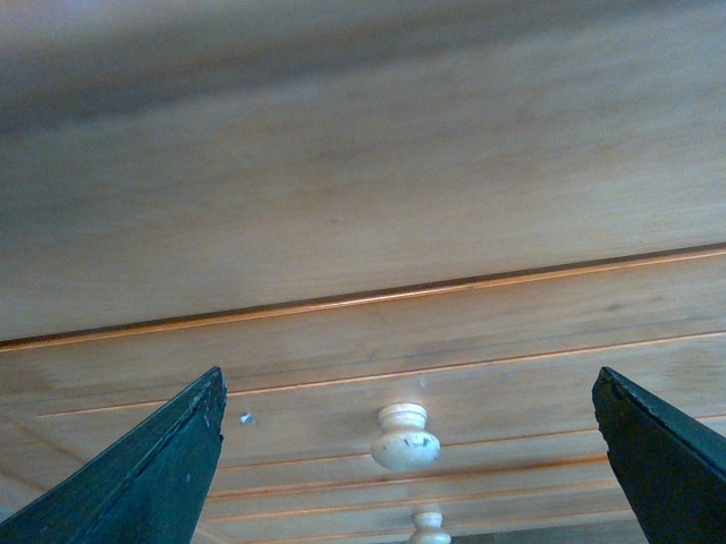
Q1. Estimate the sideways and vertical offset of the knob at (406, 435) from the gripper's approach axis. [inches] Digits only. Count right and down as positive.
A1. (0.3, 2.2)

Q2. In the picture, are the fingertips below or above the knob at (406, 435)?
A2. above

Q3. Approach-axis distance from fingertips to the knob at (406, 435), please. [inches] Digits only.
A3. 1.3

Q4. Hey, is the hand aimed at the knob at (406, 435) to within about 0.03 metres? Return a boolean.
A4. false

